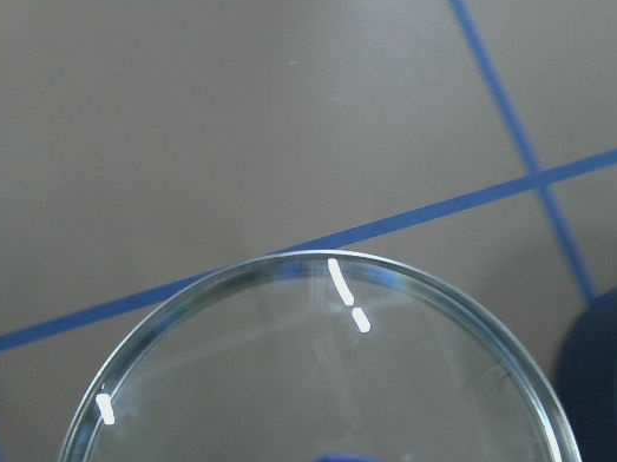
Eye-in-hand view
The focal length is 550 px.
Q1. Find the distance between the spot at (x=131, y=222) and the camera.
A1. The depth is 14.3 in.

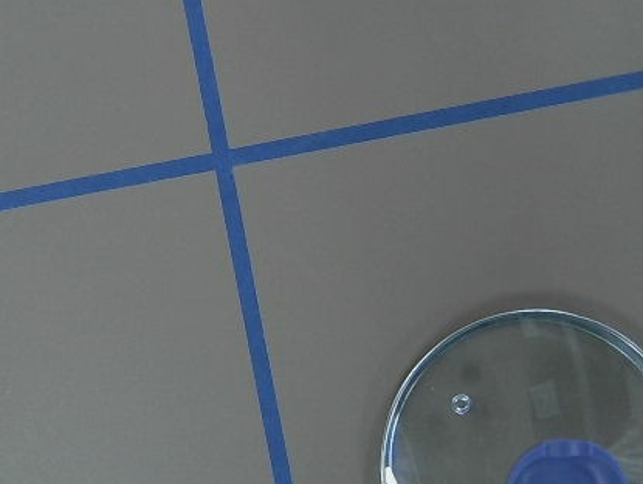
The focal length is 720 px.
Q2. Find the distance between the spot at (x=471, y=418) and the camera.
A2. The depth is 16.7 in.

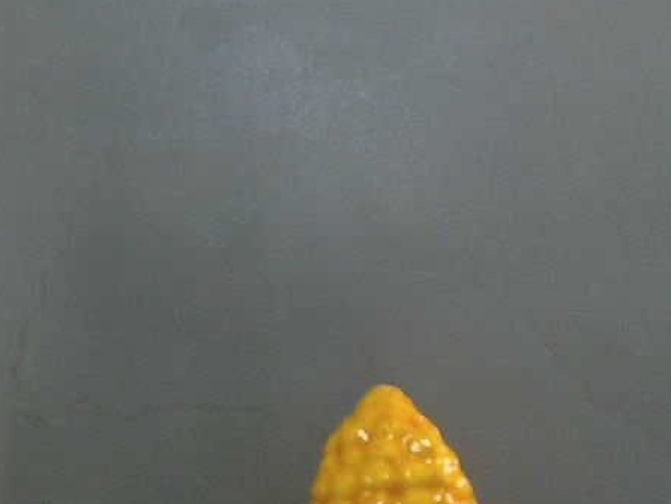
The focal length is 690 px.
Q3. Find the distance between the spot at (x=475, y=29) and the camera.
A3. The depth is 8.5 in.

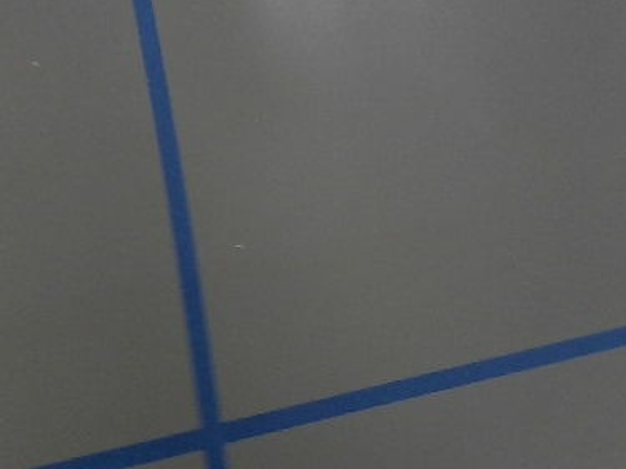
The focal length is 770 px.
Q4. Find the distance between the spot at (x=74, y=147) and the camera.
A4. The depth is 15.5 in.

